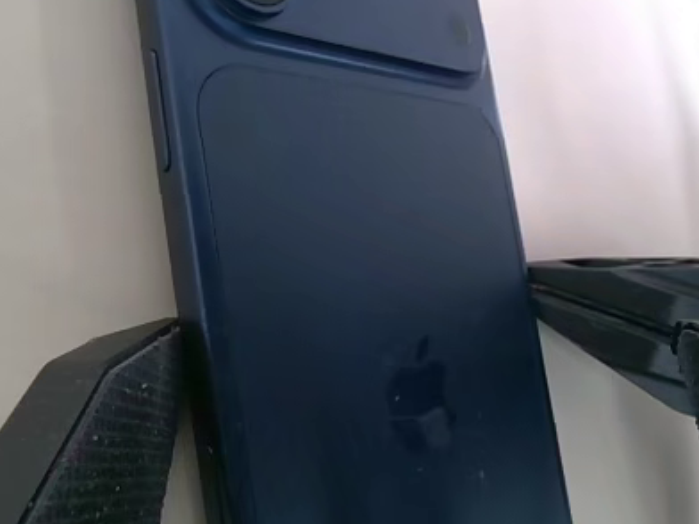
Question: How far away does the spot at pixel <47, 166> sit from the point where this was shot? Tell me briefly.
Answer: About 3.8 inches from the camera.

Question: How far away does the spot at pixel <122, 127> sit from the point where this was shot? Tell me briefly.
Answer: About 4.1 inches from the camera.

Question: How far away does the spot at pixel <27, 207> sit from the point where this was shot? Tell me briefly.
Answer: About 3.7 inches from the camera.

